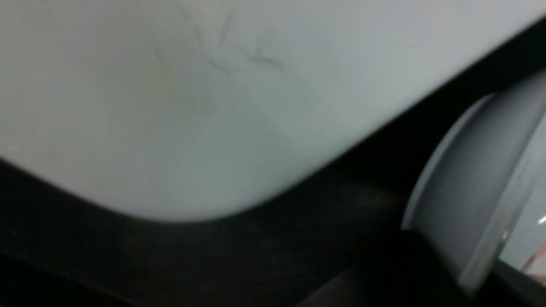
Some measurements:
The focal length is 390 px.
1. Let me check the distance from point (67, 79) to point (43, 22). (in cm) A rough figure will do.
1 centimeter
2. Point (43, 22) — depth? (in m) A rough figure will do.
0.07 meters
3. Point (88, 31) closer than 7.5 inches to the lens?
yes
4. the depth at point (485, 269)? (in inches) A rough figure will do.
3 inches
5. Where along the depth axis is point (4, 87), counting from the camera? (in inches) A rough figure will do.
3 inches
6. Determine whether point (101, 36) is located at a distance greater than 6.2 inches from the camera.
no
